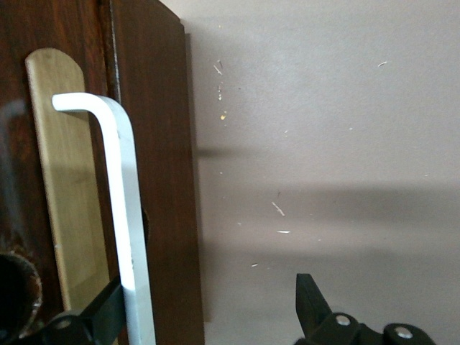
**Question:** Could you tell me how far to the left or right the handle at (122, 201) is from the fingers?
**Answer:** Left by 1.5 in

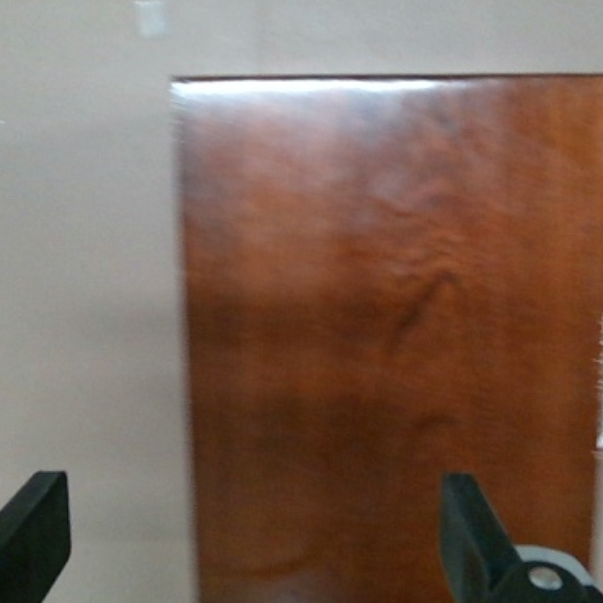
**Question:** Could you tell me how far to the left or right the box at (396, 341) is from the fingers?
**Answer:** Right by 2.8 in

